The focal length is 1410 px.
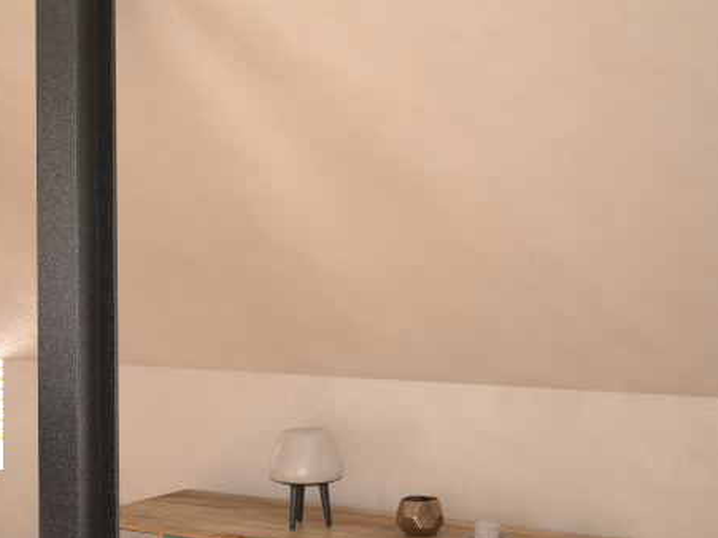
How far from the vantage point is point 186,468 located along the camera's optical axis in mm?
5357

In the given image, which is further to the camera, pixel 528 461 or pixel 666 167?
pixel 528 461

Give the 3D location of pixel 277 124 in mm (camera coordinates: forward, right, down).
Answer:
(3873, -226, -400)

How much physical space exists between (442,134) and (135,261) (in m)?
1.54

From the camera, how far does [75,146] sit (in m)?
3.29

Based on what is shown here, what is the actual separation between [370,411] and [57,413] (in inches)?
68.3

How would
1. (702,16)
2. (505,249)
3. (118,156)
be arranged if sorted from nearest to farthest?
(702,16) → (505,249) → (118,156)

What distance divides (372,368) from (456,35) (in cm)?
176

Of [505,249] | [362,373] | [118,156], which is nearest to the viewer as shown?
[505,249]

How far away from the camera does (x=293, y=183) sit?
4.08 meters

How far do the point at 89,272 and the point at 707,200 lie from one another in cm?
153

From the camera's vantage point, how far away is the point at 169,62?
3.81 metres

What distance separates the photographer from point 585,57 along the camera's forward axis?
3240 millimetres

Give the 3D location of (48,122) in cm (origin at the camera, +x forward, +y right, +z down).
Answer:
(333, -74, -35)

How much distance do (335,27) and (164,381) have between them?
7.57ft

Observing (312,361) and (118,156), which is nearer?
(118,156)

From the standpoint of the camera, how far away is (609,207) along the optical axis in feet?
12.0

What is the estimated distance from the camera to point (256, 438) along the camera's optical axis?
5.17 meters

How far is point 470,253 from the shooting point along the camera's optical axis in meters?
4.05

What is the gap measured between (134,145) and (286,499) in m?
1.55

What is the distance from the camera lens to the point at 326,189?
13.3ft

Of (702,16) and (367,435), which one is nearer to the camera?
(702,16)

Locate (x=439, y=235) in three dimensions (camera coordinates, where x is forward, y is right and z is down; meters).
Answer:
(4.04, 0.23, -0.10)
